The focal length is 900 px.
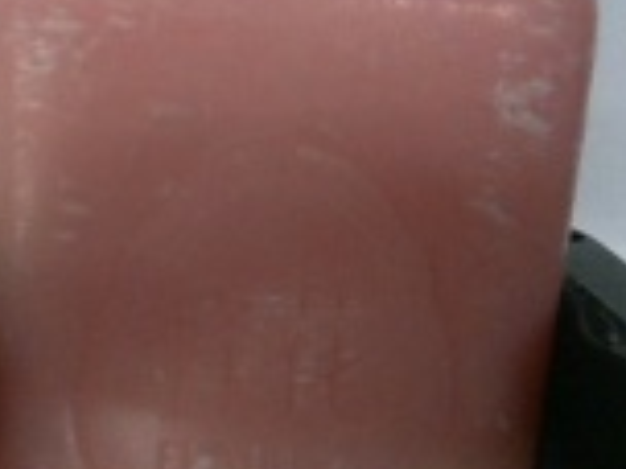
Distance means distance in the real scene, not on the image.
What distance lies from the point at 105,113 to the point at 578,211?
0.174m

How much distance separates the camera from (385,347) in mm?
70

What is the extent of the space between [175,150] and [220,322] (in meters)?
0.014

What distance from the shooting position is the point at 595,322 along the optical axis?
0.254 feet

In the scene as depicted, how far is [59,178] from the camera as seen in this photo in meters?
0.063

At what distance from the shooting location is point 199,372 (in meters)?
0.069

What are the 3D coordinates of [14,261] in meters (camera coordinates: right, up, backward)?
(-0.023, -0.002, -0.066)

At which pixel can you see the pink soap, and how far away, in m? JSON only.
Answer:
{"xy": [273, 314], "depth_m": 0.068}

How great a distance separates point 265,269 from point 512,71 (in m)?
0.022

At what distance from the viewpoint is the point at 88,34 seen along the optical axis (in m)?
0.061

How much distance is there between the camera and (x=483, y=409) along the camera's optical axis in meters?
0.074

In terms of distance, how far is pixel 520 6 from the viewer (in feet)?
0.218

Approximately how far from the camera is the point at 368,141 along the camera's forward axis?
6.6cm

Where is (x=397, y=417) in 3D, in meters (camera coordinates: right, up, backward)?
(0.006, -0.014, -0.072)
